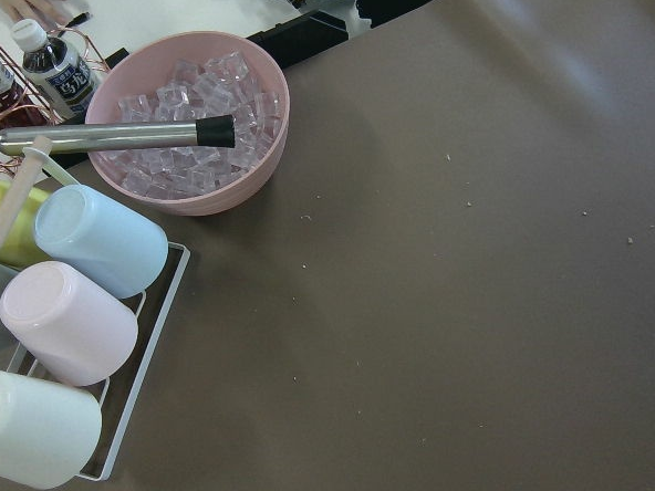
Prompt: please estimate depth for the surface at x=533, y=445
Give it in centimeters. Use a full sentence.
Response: The z-distance from the camera to the surface at x=533, y=445 is 44.0 centimetres.

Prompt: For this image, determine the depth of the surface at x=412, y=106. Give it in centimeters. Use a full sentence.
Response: By my estimate, the surface at x=412, y=106 is 58.9 centimetres from the camera.

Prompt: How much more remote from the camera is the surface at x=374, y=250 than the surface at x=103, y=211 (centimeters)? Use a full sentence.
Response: The depth offset of the surface at x=374, y=250 relative to the surface at x=103, y=211 is 13.7 centimetres.

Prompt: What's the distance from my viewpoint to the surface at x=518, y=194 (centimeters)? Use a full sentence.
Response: From the lens, the surface at x=518, y=194 is about 53.3 centimetres away.

